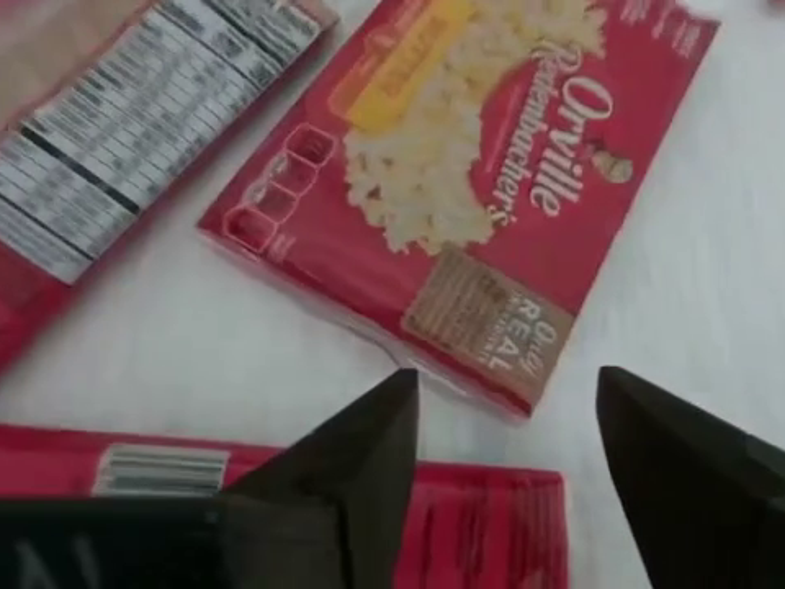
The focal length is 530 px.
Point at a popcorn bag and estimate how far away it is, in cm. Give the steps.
Location: (429, 197)
Edges: (320, 77), (622, 222)
Apparent span = sqrt((622 - 320)^2 + (222 - 77)^2) = 335 px
Physical span ≈ 10.3 cm
Distance = focal length * physical span / apparent span = 530 * 10.3 / 335 = 16.3 cm
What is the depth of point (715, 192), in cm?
18.2
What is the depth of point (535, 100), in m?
0.167
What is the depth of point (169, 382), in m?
0.136
